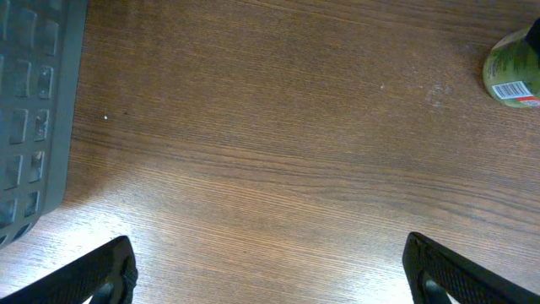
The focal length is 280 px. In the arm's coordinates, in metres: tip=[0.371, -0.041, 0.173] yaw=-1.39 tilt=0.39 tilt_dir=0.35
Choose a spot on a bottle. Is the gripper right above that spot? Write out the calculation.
Bottle: at (515, 71)
Going straight down, the gripper lands at: (282, 173)
Offset right in the picture ≈ 0.179 m
Offset up in the picture ≈ 0.090 m
Picture right, in the arm's axes = (cos(yaw), sin(yaw)) = (cos(-1.39), sin(-1.39)) = (0.180, -0.984)
Picture up, in the arm's axes = (-sin(yaw), cos(yaw)) = (0.984, 0.180)
Move = offset right × picture right + offset up × picture up = 0.179 × (0.180, -0.984) + 0.090 × (0.984, 0.180) = (0.121, -0.160) m
New position = tip + move = (0.371, -0.041) + (0.121, -0.160) = (0.492, -0.201) m
Distance to move = √(0.121² + (-0.160)²) = 0.201 m
Lined up (within 0.02 m)? 0.201 ≥ 0.02, so no
